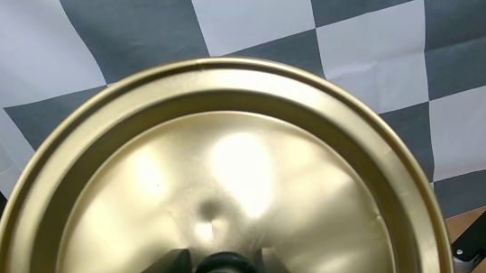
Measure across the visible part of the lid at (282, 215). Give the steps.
Physical size ~ 17.0 cm
Edge pixels: (15, 189), (445, 232)
Size in the image = sqrt((445 - 15)**2 + (232 - 189)**2) = 432 px
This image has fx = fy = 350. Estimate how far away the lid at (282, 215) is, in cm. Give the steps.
Distance = focal length * physical size / size in the image = 350 * 17.0 / 432 = 13.8 cm
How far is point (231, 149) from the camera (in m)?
0.151
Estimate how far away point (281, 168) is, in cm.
15.0
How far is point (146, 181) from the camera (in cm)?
15.0
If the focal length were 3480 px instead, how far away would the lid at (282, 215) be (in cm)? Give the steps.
Distance = focal length * physical size / size in the image = 3480 * 17.0 / 432 = 136.9 cm
